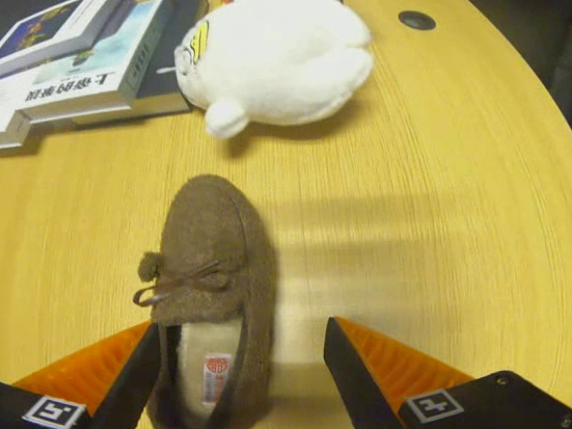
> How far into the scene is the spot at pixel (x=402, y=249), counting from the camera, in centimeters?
The camera is 27.9 centimeters from the spot at pixel (x=402, y=249).
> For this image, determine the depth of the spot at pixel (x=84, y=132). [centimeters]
Close to 37.1 centimeters.
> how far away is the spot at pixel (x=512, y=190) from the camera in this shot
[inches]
11.4 inches.
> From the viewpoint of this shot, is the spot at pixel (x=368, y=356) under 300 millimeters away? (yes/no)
Yes
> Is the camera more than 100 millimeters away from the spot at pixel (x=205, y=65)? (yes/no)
Yes
